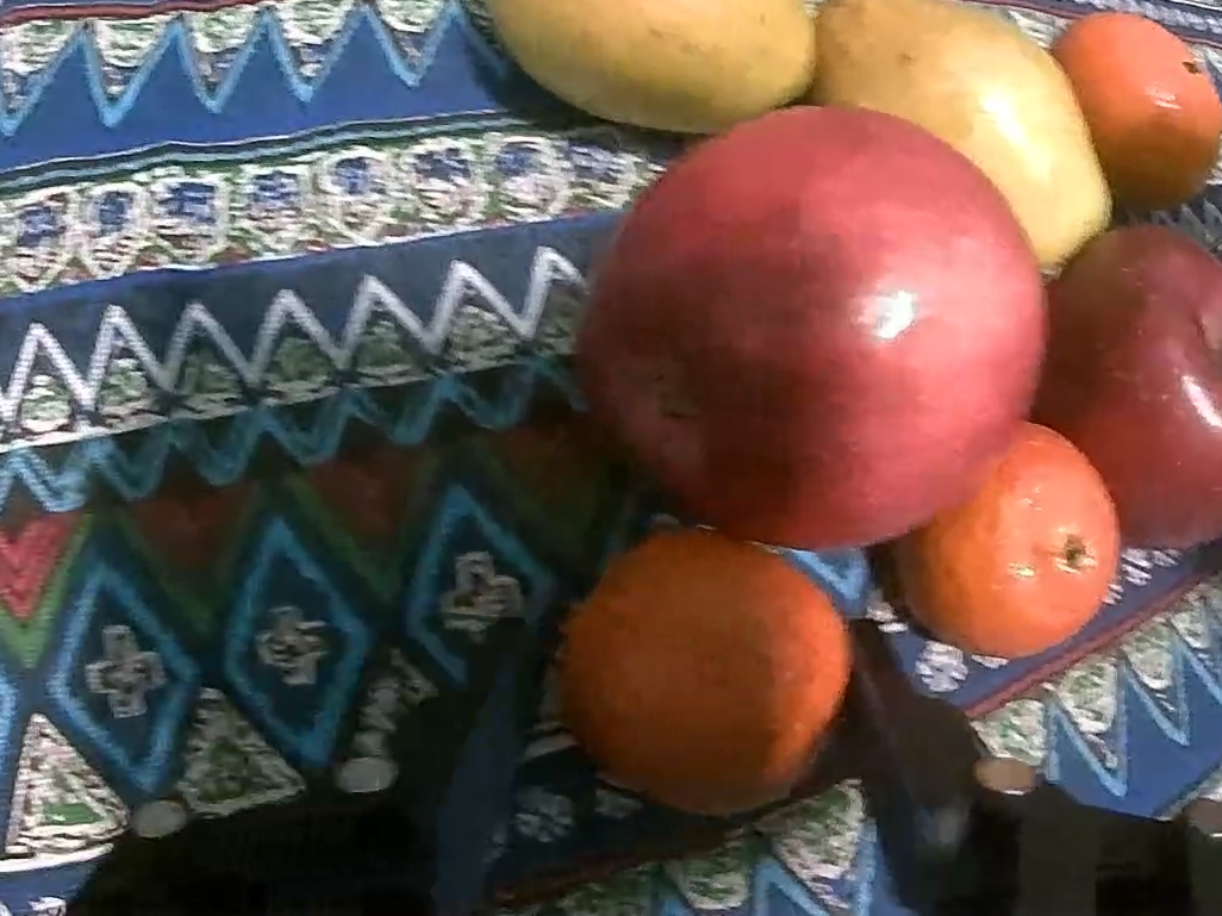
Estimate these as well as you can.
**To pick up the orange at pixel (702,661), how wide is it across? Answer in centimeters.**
approx. 4.1 cm

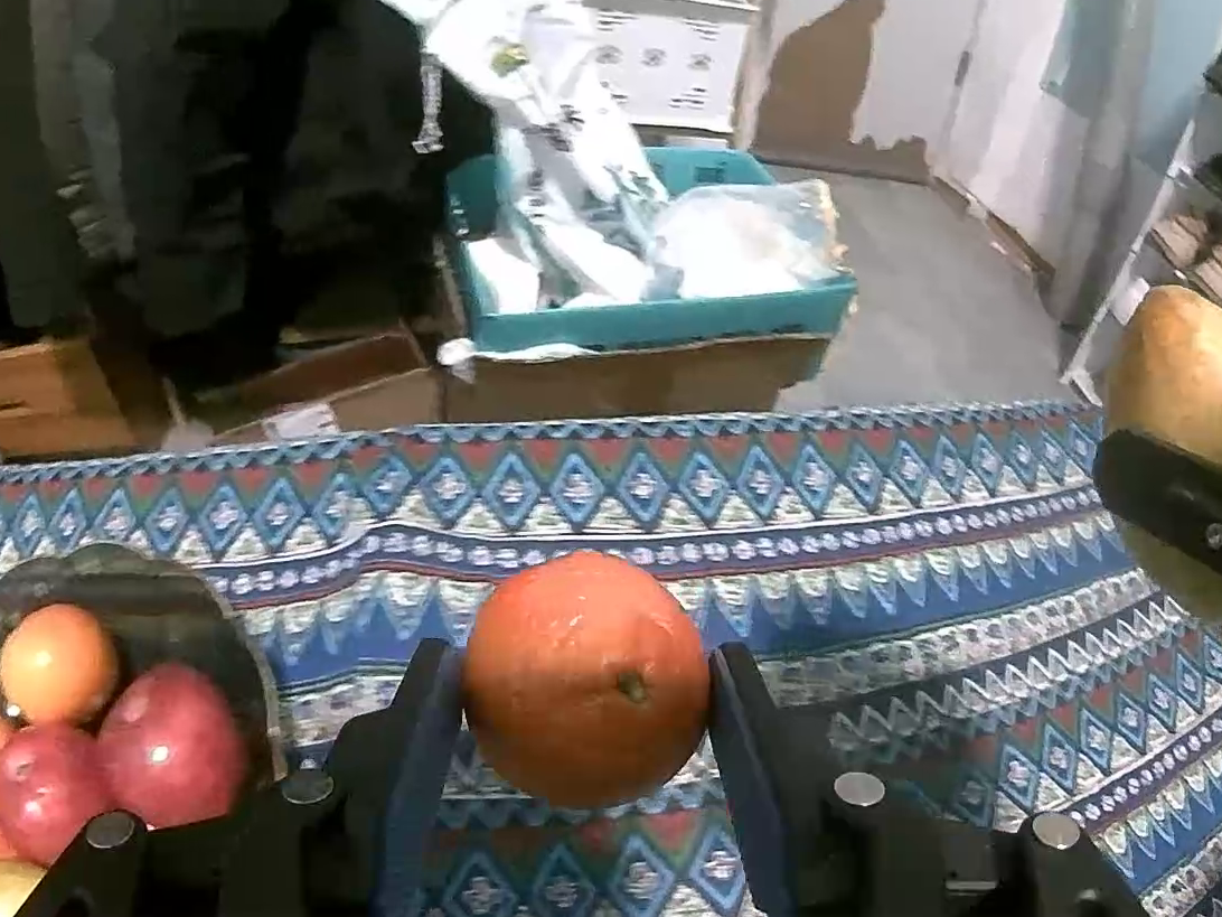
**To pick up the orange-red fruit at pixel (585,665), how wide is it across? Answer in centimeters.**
approx. 4.1 cm

